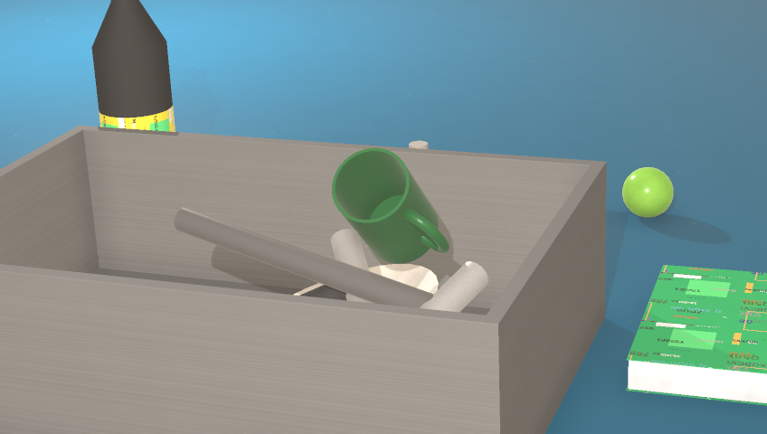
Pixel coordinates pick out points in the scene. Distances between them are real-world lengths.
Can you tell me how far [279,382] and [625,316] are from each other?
1.535 feet

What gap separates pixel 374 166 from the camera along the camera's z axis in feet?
4.534

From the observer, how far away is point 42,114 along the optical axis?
2.356 m

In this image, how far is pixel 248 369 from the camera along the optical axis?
123.1 centimetres

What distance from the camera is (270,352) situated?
1218mm

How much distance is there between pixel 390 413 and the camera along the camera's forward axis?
1199 millimetres

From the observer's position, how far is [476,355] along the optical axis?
1.155 meters

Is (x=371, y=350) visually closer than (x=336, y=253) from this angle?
Yes

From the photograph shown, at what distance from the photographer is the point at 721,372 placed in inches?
53.56

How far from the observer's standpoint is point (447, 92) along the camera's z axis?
7.792ft

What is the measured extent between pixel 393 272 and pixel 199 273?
0.973 feet

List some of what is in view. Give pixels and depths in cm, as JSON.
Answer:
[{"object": "mug", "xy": [378, 194], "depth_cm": 143.5}]

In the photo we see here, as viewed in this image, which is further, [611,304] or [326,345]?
[611,304]

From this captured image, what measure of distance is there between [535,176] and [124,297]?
463mm

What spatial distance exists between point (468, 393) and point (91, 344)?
1.097 feet

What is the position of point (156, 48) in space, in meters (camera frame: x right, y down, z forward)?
(-0.266, -0.197, 1.750)

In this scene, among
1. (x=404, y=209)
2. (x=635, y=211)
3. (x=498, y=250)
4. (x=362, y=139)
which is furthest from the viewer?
(x=362, y=139)

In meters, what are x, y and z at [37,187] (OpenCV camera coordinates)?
(-0.368, -0.031, 1.593)
